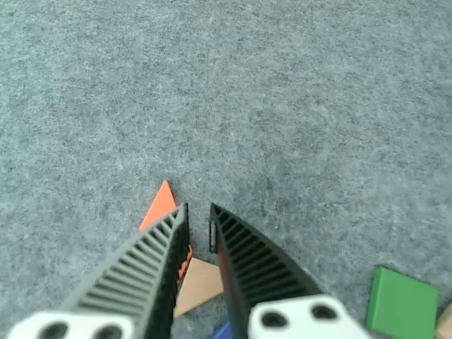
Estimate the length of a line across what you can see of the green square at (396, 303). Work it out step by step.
Real size ~ 3.7 cm
Edge pixels: (370, 299), (435, 311)
Size in pixels = sqrt((435 - 370)**2 + (311 - 299)**2) = 66 px
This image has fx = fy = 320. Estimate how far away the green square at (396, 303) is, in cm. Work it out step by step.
Distance from the camera = focal length * real size / size in pixels = 320 * 3.7 / 66 = 17.9 cm
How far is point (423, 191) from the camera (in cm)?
22.2
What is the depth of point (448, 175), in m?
0.23
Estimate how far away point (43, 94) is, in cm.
22.4
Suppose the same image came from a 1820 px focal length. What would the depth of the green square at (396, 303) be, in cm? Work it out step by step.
Distance from the camera = focal length * real size / size in pixels = 1820 * 3.7 / 66 = 102.0 cm
